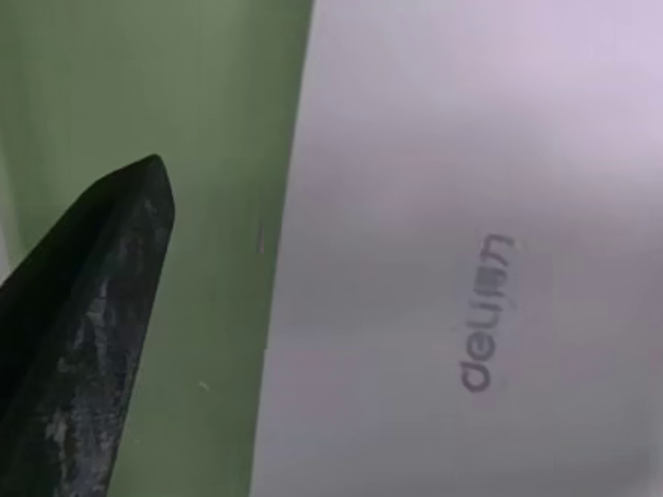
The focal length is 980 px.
(1) depth of the spot at pixel column 598, row 324
In centimeters, please. Number only.
Solution: 13.7
(2) depth of the spot at pixel column 589, row 118
In centimeters, please. Number only.
Solution: 13.5
(3) depth of the spot at pixel column 42, row 285
In centimeters, please. Number only.
Solution: 10.0
(4) depth of the spot at pixel column 529, row 169
In centimeters, please. Number only.
Solution: 13.6
(5) depth of the spot at pixel column 330, row 449
In centimeters, please. Number only.
Solution: 14.7
